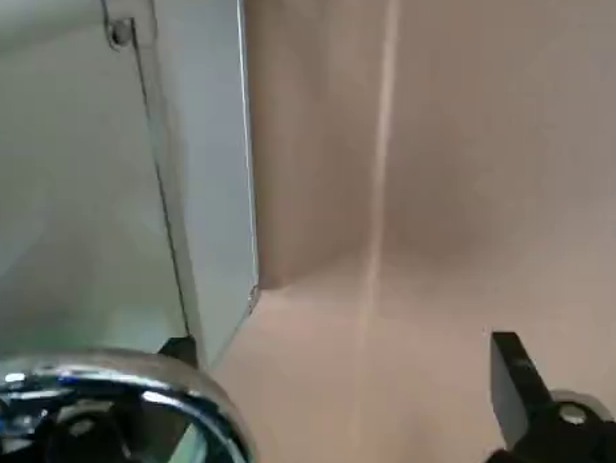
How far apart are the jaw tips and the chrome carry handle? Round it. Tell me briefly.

Looks like 9 centimetres.

